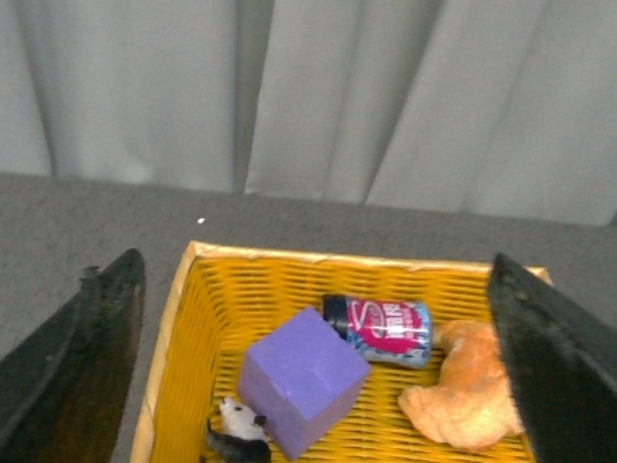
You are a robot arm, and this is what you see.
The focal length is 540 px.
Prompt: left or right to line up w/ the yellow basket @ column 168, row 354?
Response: Left, as far as I can tell.

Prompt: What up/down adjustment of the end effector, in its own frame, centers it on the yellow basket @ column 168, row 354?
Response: Move 19.8 centimetres down.

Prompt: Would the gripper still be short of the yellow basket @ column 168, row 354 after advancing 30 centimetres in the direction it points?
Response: no

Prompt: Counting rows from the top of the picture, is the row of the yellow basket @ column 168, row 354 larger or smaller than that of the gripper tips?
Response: The row number is larger for the yellow basket @ column 168, row 354.

